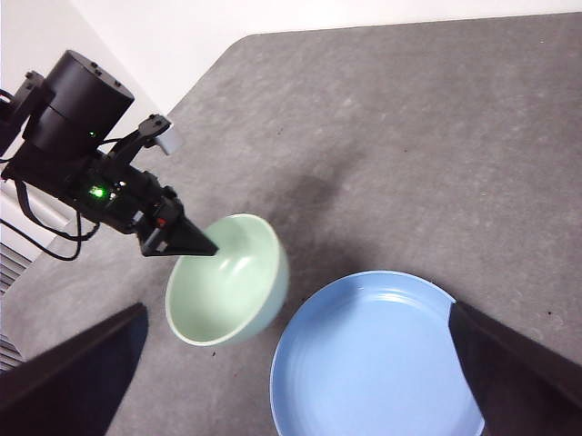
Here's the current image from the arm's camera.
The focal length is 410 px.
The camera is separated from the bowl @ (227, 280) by 449 mm.
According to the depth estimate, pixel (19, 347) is 622 mm from the camera.
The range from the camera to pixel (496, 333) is 99 mm.
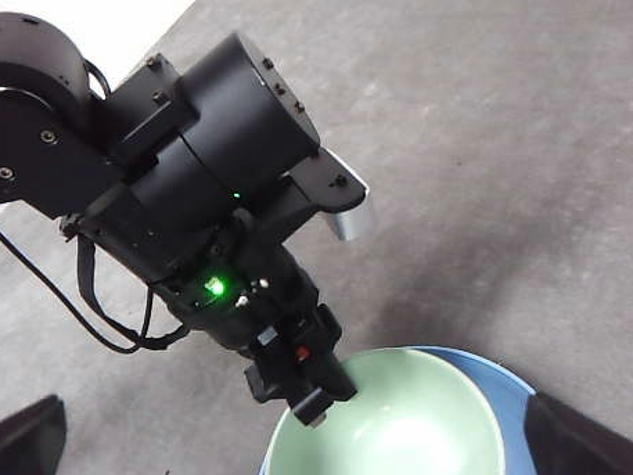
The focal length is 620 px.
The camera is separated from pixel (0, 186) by 253 mm.
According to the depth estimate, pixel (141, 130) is 254 mm from the camera.
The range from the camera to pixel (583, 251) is 449 mm.
